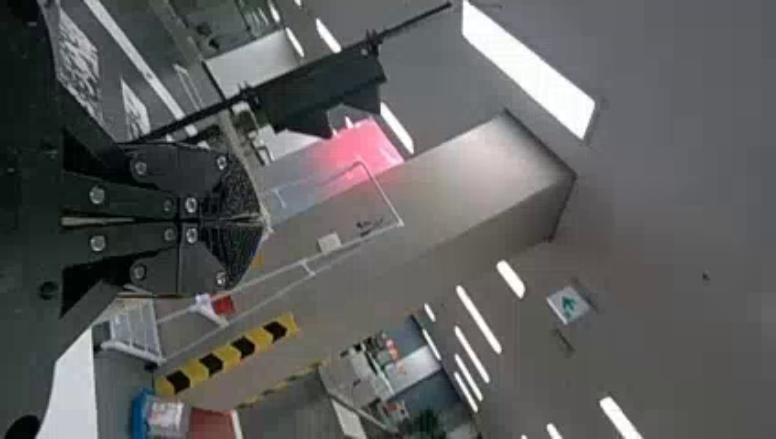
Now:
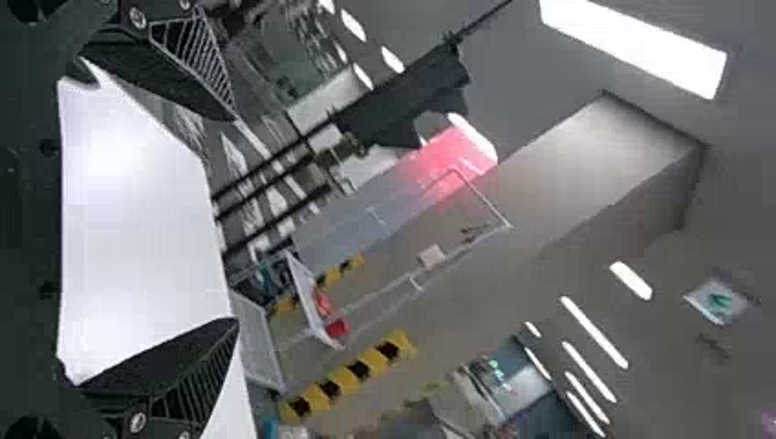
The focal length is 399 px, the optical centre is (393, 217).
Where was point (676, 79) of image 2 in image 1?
[559, 114]
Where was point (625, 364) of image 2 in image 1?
[499, 350]
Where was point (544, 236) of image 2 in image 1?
[433, 237]
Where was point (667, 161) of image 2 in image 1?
[545, 183]
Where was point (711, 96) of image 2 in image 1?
[581, 135]
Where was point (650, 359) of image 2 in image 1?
[517, 347]
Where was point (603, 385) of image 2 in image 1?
[481, 367]
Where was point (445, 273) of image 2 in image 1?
[339, 261]
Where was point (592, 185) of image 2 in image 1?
[480, 195]
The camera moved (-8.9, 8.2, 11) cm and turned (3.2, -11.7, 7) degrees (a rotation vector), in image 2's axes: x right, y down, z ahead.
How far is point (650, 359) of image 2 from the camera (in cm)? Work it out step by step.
In image 1: (517, 347)
Lens distortion: small
Corrected for the turn = (517, 347) rotated by (-3.2, 11.7, -7) degrees = (636, 363)
Disparity in x = 636 - 650 = -14 px
Pixels from centre = 636 - 393 = 243 px
Depth = (focal length * move right - pixels from centre * move ahead) / disparity = (399 * (-8.9) - 243 * 11) / (-14) = (-3551.1 - 2673) / (-14) = -6224.1 / (-14) = 444.6 cm
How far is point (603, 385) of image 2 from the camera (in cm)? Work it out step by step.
In image 1: (481, 367)
Lens distortion: small
Corrected for the turn = (481, 367) rotated by (-3.2, 11.7, -7) degrees = (596, 387)
Disparity in x = 596 - 603 = -7 px, too small to triangulate
Depth by eye ≈ 719.3 cm
